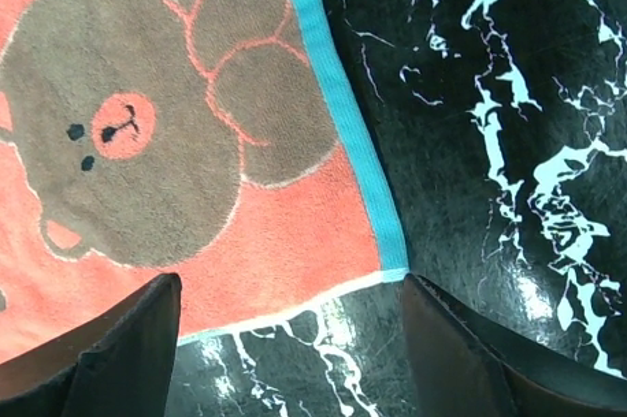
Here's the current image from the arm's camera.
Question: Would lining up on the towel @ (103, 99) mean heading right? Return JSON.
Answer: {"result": false}

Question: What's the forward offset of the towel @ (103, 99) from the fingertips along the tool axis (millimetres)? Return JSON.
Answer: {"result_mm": 153}

